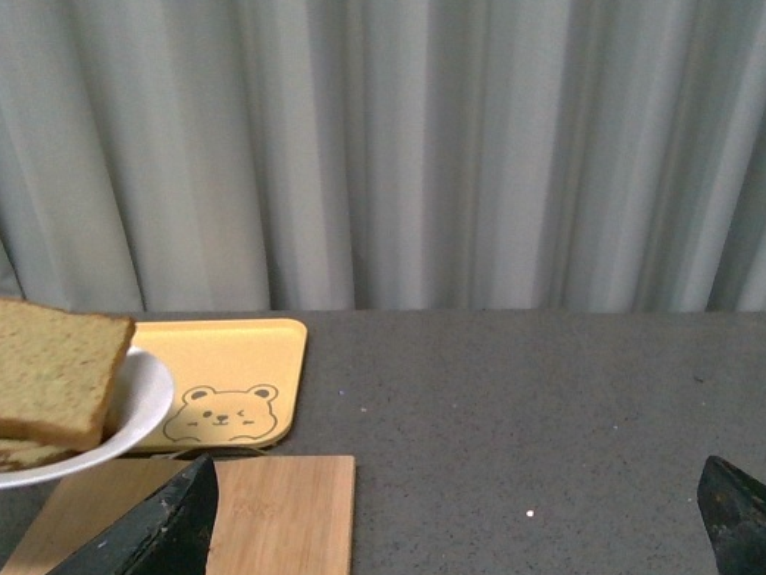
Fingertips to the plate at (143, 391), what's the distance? ~384 millimetres
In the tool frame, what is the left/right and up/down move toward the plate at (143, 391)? left by 197 millimetres / down by 179 millimetres
